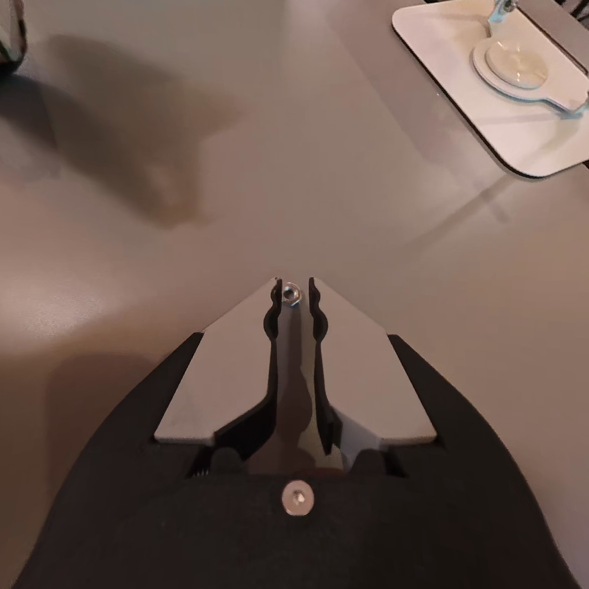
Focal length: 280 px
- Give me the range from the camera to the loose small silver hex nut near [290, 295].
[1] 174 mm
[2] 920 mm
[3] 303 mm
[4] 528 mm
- [1] 174 mm
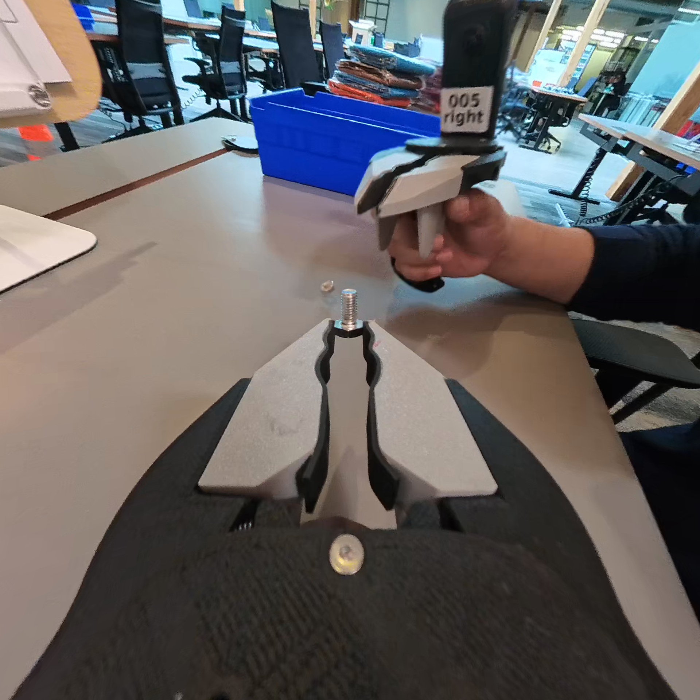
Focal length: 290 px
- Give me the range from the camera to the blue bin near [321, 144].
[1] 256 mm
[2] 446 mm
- [2] 446 mm
